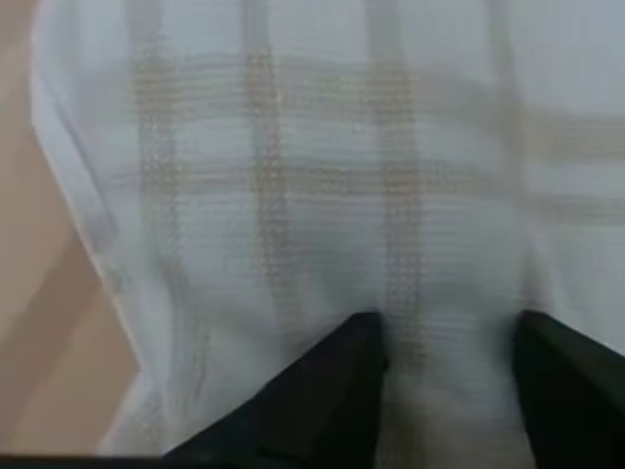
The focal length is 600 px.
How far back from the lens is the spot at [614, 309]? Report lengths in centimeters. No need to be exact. 13 cm
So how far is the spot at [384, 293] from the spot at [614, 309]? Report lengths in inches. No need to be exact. 2 in
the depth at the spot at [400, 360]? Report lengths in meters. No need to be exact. 0.12 m
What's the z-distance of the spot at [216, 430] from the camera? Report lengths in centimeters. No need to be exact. 7 cm
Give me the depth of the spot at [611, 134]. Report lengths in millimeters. 135 mm
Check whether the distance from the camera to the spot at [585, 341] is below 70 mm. Nope
